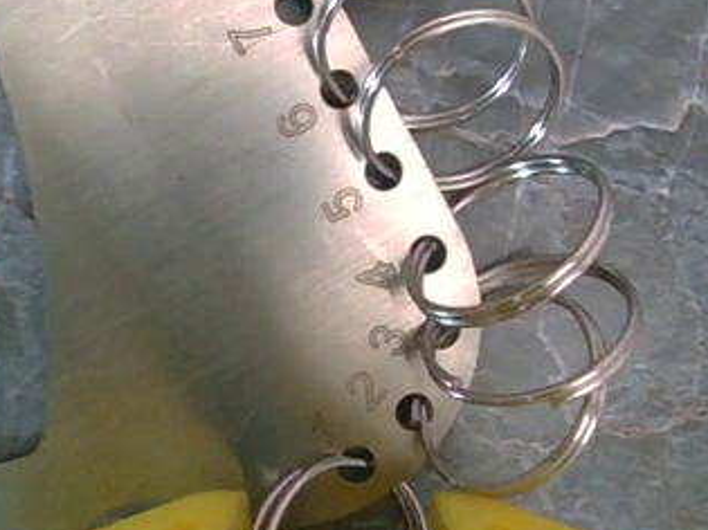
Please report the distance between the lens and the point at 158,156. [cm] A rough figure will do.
roughly 9 cm
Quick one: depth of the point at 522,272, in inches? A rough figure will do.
roughly 4 in
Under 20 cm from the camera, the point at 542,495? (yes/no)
yes
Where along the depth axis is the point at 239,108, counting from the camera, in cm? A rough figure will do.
roughly 9 cm
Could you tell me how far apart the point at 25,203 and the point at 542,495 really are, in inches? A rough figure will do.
roughly 3 in
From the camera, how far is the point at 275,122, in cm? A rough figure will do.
roughly 9 cm
